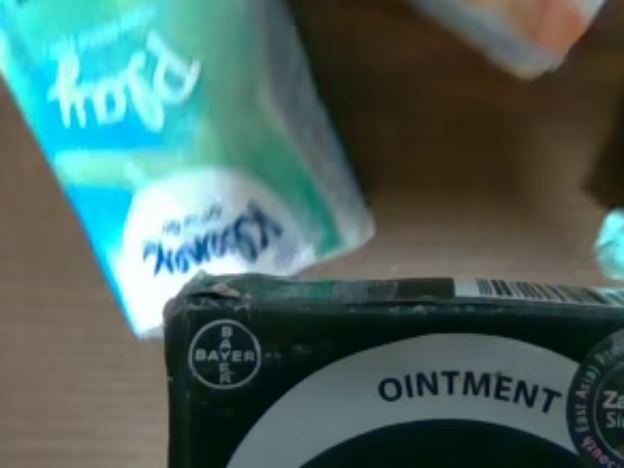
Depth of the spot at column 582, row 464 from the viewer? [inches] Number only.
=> 2.6
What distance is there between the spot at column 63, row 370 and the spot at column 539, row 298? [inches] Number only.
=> 5.6
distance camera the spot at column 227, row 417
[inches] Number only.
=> 2.9
